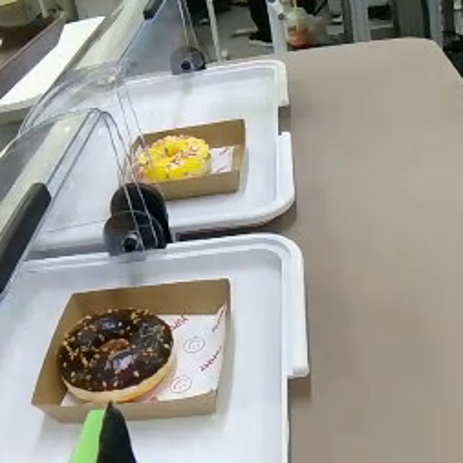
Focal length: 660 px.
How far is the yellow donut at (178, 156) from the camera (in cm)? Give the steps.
Physical size ≈ 8.5 cm
Edge pixels: (136, 158), (209, 158)
Size in pixels = 209 - 136 = 73 px
Distance from the camera = focal length * physical size / size in pixels = 660 * 8.5 / 73 = 76.8 cm
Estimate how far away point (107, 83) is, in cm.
57.9
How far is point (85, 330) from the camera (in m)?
0.52
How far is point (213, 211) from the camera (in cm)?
68.5
